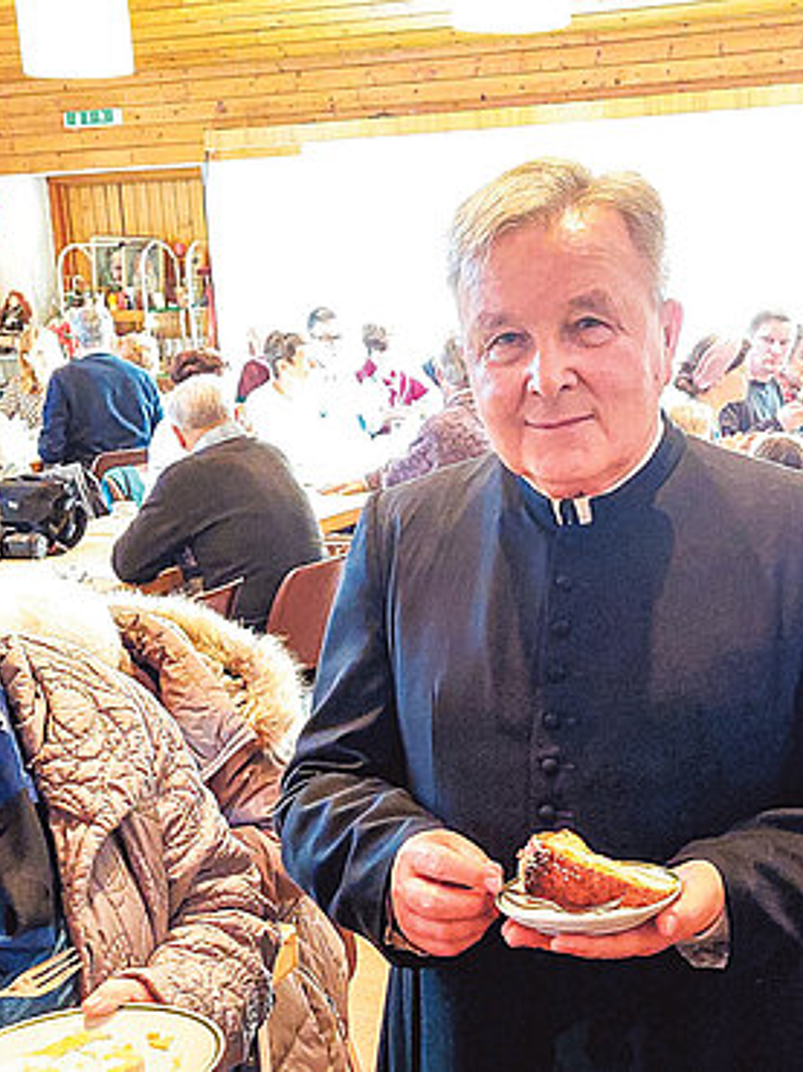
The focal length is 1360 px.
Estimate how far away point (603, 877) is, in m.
1.14
